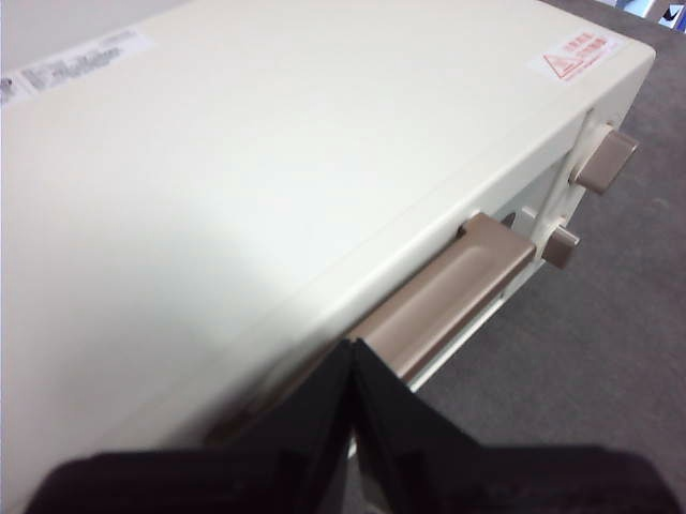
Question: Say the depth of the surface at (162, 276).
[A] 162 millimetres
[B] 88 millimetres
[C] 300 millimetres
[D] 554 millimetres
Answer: [A]

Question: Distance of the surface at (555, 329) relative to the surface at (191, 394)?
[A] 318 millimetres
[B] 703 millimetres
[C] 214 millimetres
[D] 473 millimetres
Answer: [A]

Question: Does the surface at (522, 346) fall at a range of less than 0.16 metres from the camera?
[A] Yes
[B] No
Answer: [B]

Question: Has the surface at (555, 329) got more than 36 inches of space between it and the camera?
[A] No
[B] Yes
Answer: [A]

